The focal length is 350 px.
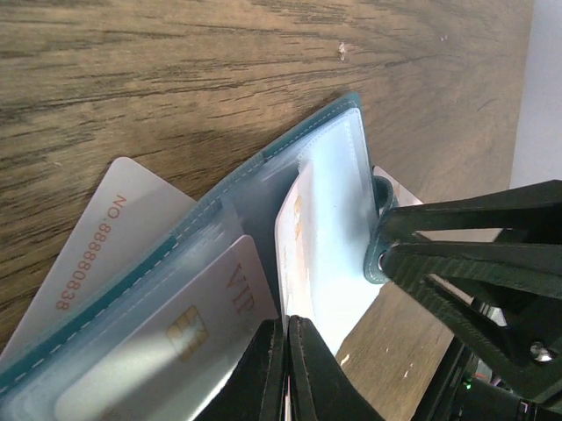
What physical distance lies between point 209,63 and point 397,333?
0.22 m

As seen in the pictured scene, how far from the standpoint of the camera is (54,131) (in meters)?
0.07

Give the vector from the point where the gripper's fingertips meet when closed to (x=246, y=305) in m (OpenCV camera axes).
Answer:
(-0.013, -0.006, 0.013)

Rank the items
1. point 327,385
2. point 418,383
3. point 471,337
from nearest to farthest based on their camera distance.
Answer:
point 327,385 < point 471,337 < point 418,383

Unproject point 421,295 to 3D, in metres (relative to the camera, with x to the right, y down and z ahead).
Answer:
(0.054, 0.032, 0.135)

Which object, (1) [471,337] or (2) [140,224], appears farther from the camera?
(1) [471,337]

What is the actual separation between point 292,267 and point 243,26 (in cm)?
7.4

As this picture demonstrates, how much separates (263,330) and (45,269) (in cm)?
4.9

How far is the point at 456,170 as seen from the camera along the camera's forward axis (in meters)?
0.29

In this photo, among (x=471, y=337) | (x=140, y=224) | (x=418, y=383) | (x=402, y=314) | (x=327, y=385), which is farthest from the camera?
(x=418, y=383)

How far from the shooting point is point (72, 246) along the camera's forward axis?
73mm

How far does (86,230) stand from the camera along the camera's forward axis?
0.245 feet

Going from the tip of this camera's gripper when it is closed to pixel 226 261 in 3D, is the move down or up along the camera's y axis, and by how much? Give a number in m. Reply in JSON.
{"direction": "up", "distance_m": 0.021}

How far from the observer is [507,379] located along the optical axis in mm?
132

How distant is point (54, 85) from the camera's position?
0.218 ft

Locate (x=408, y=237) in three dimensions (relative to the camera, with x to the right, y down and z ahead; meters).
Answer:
(0.057, 0.011, 0.156)

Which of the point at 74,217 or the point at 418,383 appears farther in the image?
the point at 418,383

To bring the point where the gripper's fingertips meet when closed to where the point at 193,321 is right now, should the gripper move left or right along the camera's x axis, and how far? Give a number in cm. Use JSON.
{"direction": "left", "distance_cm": 2.5}

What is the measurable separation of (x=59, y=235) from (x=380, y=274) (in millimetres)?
135

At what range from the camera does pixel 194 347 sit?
0.309 feet

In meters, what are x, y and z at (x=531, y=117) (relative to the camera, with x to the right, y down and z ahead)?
(0.375, -0.145, 0.516)

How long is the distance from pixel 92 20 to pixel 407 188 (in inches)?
7.31

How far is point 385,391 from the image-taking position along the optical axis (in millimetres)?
244

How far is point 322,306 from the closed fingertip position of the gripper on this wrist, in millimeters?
50

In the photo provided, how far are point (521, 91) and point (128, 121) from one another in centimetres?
54.3

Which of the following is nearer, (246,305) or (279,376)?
(279,376)

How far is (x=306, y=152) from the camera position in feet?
0.39
